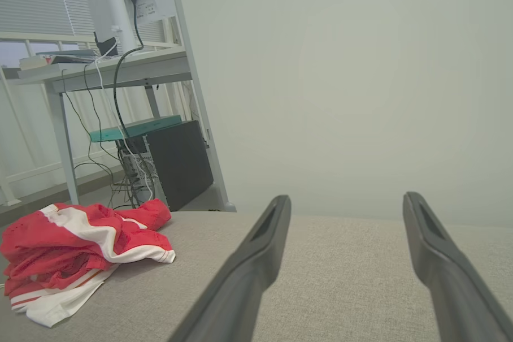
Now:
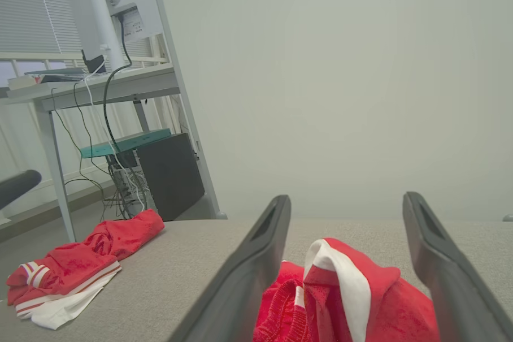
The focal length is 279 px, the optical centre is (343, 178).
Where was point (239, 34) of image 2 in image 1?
[255, 17]
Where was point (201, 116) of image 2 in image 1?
[212, 103]
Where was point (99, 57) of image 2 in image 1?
[111, 40]
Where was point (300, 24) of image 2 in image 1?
[320, 9]
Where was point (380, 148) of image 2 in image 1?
[398, 144]
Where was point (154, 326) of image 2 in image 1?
[156, 331]
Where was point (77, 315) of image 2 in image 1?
[74, 312]
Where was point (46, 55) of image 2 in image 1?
[60, 37]
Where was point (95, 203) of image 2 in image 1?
[104, 188]
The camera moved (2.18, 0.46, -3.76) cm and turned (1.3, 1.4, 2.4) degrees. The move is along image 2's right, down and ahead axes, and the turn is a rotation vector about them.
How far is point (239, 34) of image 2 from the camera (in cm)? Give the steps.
Match in image 1: (255, 17)
Lens distortion: small
Without the rotation = (255, 17) rotated by (-1.3, -1.4, -2.4) degrees = (242, 28)
Disparity in y = 28 - 34 = -6 px, too small to triangulate
Depth by eye: about 77.9 cm
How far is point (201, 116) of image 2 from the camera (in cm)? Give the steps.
Match in image 1: (212, 103)
Lens distortion: small
Without the rotation = (212, 103) rotated by (-1.3, -1.4, -2.4) degrees = (201, 115)
Disparity in y = 115 - 116 = -1 px, too small to triangulate
Depth by eye: about 90.4 cm
